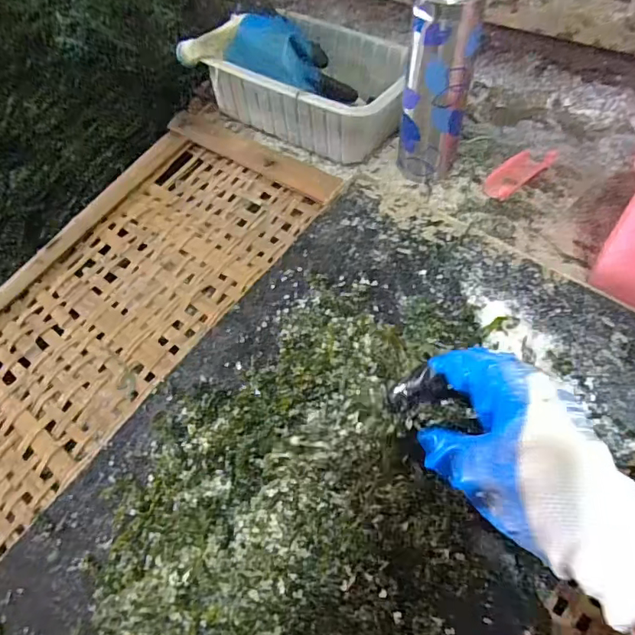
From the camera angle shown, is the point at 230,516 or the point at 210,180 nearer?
the point at 230,516

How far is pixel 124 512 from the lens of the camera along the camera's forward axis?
0.41 m

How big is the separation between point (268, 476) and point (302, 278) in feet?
0.61

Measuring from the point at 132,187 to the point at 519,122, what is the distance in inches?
18.94

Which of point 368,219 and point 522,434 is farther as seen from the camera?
point 368,219

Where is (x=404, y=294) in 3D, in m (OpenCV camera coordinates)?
(0.077, -0.021, 0.440)

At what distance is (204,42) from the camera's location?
1.991 feet

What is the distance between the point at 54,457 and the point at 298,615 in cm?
27.7

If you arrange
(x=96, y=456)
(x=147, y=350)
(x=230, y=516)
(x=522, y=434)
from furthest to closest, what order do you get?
(x=147, y=350)
(x=96, y=456)
(x=230, y=516)
(x=522, y=434)

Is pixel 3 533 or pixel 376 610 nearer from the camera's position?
pixel 376 610

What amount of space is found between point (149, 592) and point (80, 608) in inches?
2.85

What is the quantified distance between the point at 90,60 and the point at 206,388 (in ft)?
1.73

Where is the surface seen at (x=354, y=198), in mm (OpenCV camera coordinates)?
(37, -119, 498)

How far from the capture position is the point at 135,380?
48.4 centimetres

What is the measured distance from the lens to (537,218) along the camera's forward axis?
54.9 cm

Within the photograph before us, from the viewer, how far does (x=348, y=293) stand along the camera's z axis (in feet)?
1.48

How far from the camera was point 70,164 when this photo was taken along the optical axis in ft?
2.31

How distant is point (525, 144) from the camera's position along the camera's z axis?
0.61m

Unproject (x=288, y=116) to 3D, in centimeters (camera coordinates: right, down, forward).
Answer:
(-3.4, -24.1, 59.7)

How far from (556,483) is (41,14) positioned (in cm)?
83.2

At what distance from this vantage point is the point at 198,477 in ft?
1.27

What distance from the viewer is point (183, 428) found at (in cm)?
42.5

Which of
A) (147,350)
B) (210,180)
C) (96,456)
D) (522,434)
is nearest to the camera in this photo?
(522,434)
